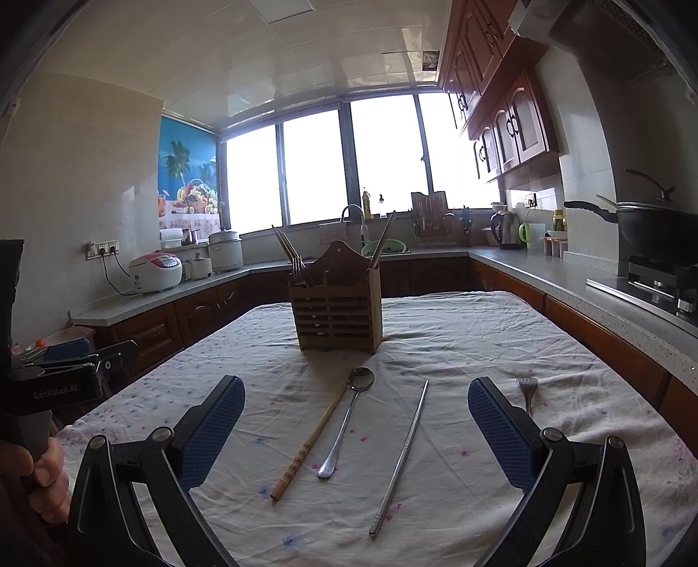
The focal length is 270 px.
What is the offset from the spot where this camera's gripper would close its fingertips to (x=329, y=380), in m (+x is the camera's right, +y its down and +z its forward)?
(-0.036, 0.076, 0.229)

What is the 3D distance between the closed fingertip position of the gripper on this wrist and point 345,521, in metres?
0.126

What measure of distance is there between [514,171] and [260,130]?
91.49 inches

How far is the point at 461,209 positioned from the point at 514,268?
1.131 meters

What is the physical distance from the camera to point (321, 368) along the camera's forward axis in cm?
39.4

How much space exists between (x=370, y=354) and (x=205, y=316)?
121.1cm

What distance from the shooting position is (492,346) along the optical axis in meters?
0.392

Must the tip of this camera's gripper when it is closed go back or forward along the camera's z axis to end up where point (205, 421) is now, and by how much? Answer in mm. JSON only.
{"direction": "back", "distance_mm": 55}

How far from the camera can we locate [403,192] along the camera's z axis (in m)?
2.128

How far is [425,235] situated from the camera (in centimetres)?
183.2

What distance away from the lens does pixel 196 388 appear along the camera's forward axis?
34.4cm

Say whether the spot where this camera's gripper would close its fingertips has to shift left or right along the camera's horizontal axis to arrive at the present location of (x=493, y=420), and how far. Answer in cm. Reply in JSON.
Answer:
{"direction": "right", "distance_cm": 5.0}

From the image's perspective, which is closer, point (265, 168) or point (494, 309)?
point (494, 309)

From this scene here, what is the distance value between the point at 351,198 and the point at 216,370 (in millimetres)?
2081

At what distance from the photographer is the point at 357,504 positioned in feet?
0.528

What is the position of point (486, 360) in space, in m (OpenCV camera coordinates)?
(0.193, 0.089, 0.355)

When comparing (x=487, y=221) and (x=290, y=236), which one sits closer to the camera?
(x=487, y=221)

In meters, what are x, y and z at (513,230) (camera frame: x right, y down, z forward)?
(0.961, -0.416, 1.391)

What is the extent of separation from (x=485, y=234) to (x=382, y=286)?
911 millimetres

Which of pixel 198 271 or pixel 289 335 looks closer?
pixel 289 335

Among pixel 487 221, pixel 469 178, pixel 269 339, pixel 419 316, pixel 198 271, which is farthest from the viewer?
pixel 469 178

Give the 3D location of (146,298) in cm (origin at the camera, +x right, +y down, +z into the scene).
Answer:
(-103.0, -0.5, 103.8)

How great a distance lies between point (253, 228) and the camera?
246.3cm

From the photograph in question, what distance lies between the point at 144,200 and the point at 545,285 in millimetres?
2159

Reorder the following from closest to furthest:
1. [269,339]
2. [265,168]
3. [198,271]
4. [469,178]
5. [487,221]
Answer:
[269,339] < [198,271] < [487,221] < [469,178] < [265,168]

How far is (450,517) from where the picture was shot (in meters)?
0.134

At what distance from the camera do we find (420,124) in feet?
6.368
